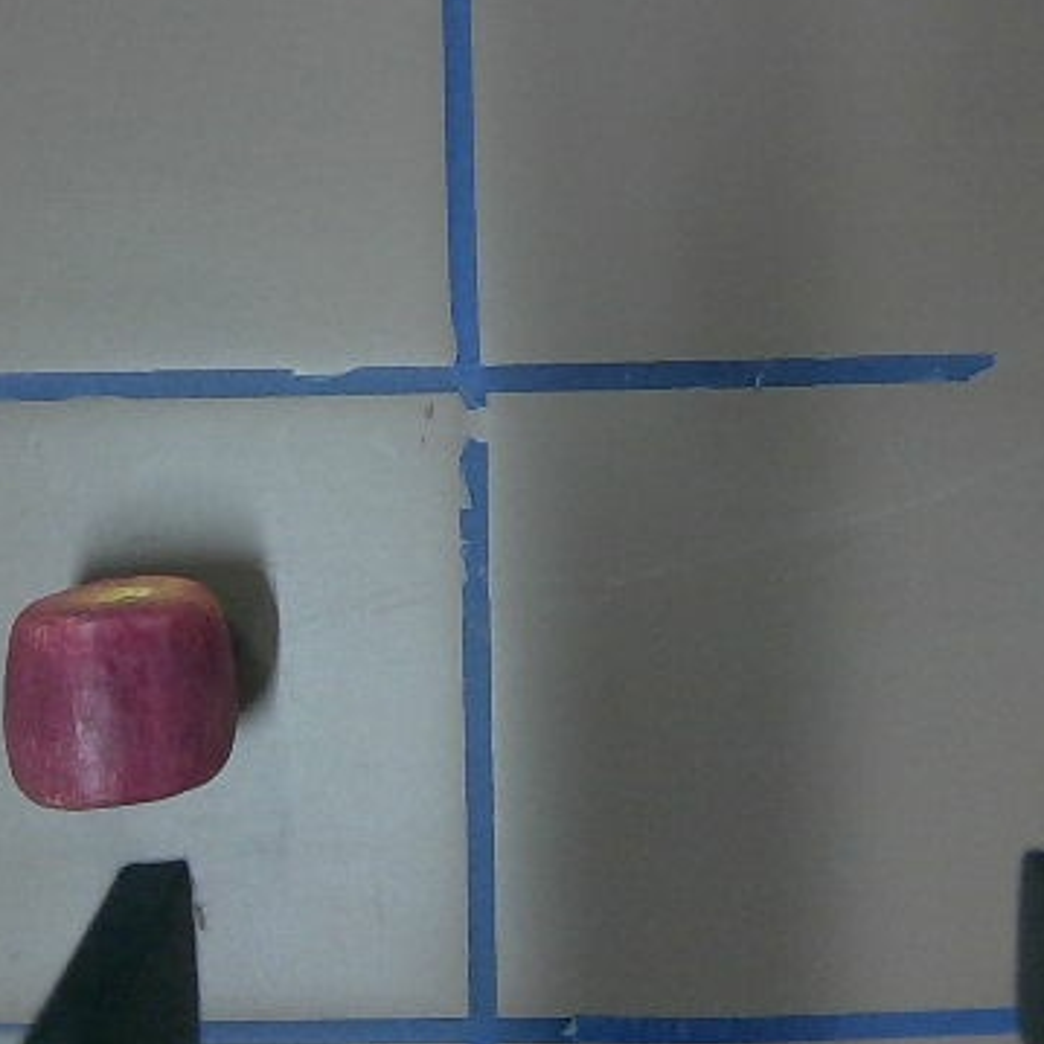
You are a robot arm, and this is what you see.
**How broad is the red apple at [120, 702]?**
72 mm

